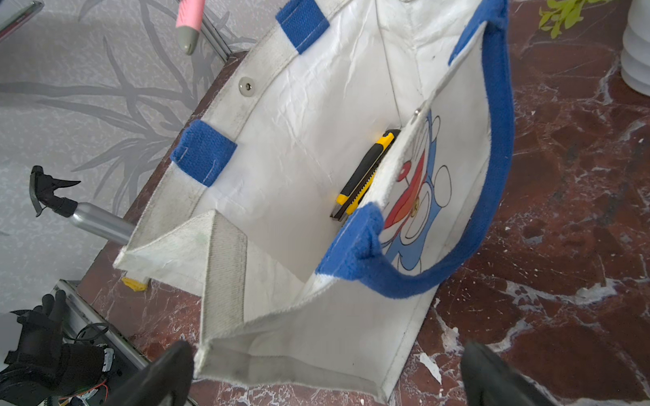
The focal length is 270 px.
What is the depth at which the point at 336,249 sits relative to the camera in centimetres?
13.5

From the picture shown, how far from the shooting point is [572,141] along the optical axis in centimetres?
31.7

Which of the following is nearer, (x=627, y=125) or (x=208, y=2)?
(x=627, y=125)

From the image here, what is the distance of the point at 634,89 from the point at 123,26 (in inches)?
37.99

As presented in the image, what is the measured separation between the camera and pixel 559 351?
0.797 ft

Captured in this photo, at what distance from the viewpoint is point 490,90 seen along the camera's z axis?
0.193 metres

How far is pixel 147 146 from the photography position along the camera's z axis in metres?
0.747

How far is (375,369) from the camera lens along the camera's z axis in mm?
263

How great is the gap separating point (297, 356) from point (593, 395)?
0.248m

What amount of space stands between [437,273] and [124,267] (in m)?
0.220

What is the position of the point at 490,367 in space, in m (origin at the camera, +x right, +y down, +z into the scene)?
(0.048, 0.045, 0.080)

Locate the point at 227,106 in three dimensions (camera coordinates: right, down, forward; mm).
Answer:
(-78, -72, 218)

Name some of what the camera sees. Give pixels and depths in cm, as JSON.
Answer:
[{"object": "yellow-black cutter", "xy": [365, 170], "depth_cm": 36.7}]

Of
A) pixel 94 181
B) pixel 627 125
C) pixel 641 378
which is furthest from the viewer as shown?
pixel 94 181

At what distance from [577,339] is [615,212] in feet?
0.411

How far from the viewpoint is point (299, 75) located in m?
0.257

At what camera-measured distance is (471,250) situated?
0.812 ft

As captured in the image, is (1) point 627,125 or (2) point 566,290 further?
(1) point 627,125
